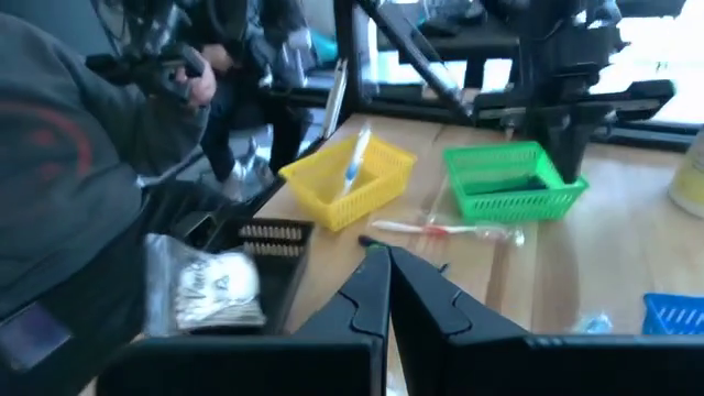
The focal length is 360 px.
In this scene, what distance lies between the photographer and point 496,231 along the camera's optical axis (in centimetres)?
42.8

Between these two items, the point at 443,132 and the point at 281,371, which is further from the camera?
the point at 443,132

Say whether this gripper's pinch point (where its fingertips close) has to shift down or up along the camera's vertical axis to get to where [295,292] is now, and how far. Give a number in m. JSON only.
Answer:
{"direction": "down", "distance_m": 0.080}

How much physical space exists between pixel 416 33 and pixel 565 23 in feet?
1.383

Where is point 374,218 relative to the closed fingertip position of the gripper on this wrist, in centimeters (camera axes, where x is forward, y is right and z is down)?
(36.0, 1.0, 0.8)

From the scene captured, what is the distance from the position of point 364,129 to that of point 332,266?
0.727 feet

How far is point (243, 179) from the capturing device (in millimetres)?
1744

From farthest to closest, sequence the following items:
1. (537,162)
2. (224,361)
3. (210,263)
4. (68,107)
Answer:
1. (68,107)
2. (537,162)
3. (210,263)
4. (224,361)

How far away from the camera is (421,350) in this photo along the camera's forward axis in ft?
0.233

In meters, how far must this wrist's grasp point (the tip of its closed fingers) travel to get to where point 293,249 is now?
0.315

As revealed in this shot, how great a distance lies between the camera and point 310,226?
388 mm

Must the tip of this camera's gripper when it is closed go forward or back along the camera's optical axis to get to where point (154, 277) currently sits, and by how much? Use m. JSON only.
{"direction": "forward", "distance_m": 0.202}

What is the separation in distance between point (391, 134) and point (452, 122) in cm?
11.9

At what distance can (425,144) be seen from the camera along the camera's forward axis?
24.13 inches

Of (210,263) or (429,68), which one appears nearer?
(210,263)

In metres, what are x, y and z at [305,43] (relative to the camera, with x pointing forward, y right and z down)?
(1.514, -0.227, -0.656)

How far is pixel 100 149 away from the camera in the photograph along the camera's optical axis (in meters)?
0.635

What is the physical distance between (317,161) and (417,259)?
426 mm

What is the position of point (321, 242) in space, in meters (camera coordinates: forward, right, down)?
(0.441, -0.045, 0.055)

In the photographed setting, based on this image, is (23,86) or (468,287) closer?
(468,287)

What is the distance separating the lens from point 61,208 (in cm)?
56.0

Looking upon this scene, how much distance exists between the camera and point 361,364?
0.034 meters

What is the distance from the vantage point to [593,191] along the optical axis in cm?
48.2

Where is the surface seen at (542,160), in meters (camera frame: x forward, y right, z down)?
(0.488, 0.253, -0.052)

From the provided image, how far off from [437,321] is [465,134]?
609mm

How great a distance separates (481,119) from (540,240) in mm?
158

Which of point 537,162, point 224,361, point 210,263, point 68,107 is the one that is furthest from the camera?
point 68,107
